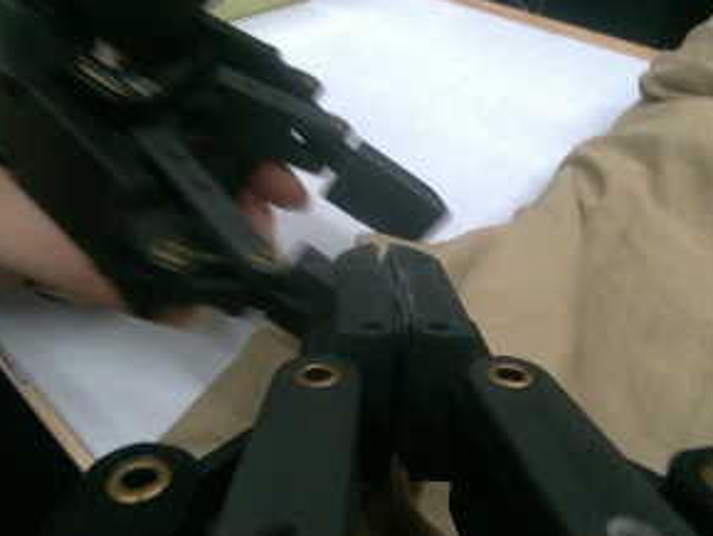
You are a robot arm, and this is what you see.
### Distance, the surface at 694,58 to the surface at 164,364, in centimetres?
31.0

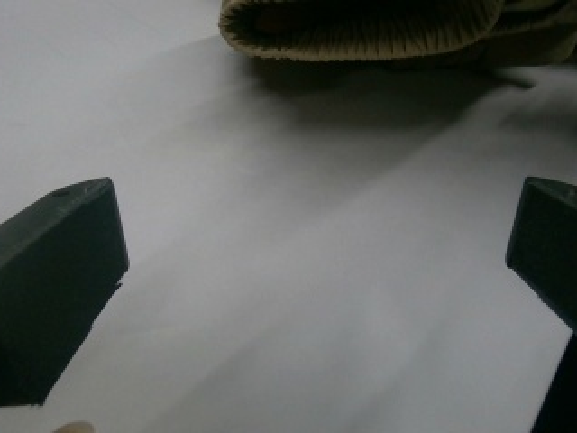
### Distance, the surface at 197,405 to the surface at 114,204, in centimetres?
6.7

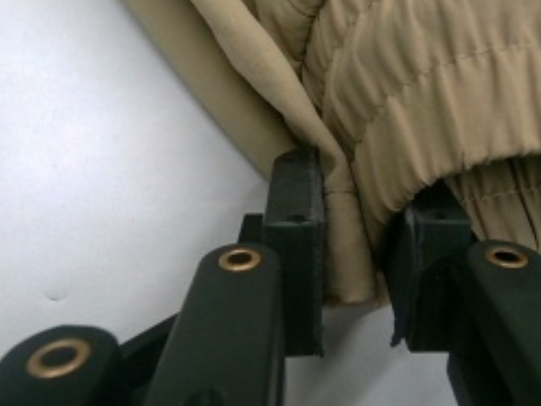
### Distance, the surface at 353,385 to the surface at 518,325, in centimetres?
4.7

